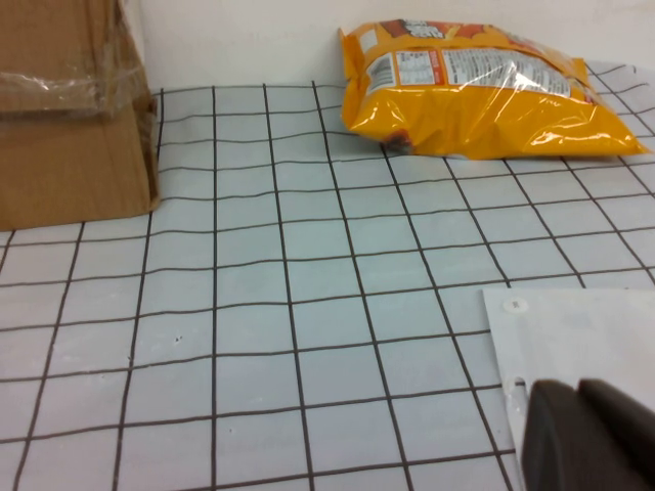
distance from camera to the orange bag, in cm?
I'd estimate 50.4 centimetres.
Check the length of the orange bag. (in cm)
It's about 22.1 centimetres long.
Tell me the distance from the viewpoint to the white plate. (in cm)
That's 39.8 centimetres.
